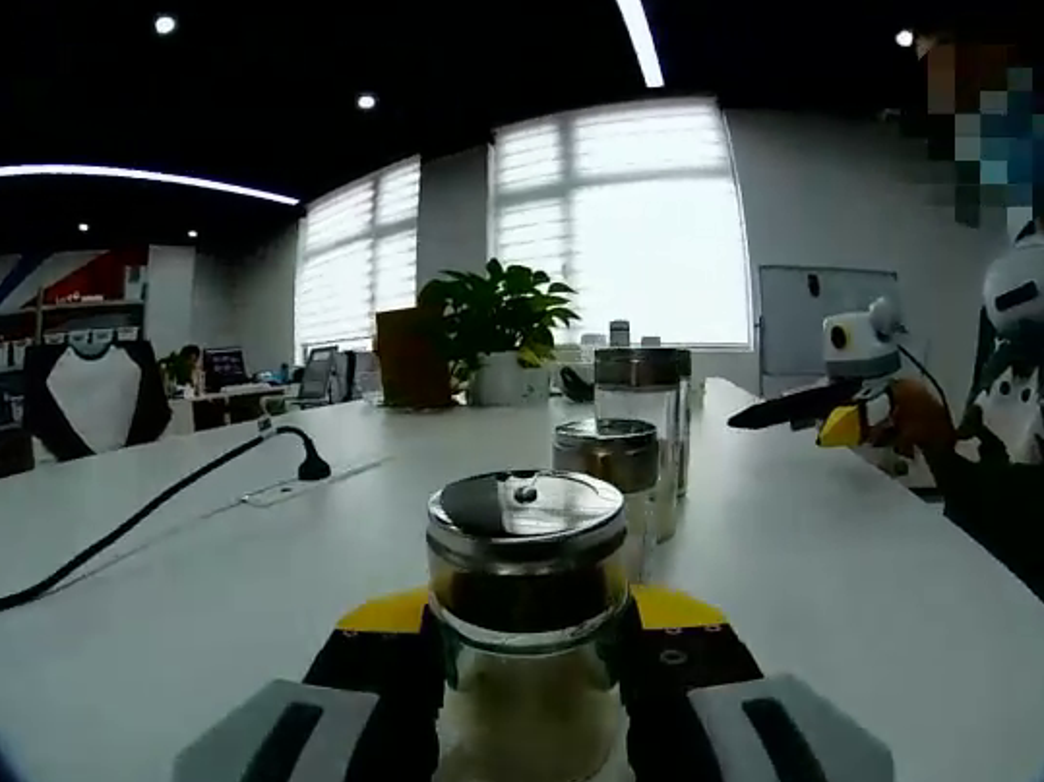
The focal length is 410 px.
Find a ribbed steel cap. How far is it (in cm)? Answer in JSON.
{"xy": [622, 368], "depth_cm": 22.7}
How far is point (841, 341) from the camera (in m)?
0.30
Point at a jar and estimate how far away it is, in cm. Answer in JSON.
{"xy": [523, 542], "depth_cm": 7.4}
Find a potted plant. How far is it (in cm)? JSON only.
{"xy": [502, 316], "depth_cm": 95.7}
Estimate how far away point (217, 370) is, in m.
2.38
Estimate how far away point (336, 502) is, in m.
0.32
